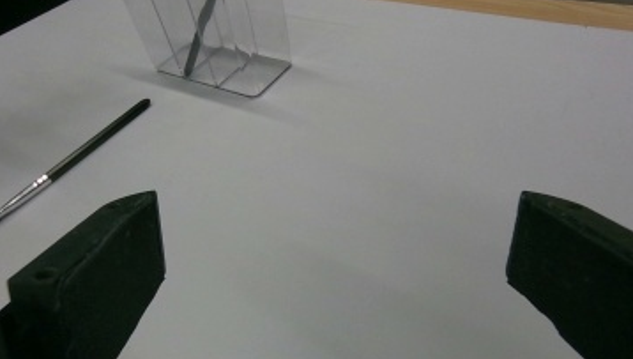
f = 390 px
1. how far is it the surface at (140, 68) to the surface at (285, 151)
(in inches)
8.0 inches
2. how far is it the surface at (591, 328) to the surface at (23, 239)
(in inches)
11.5 inches
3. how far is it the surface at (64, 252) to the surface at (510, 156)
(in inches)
9.7 inches
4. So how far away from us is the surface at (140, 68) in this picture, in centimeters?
37.1 centimeters
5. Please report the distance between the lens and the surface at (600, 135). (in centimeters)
25.0 centimeters
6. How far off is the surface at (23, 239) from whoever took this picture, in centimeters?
23.8 centimeters
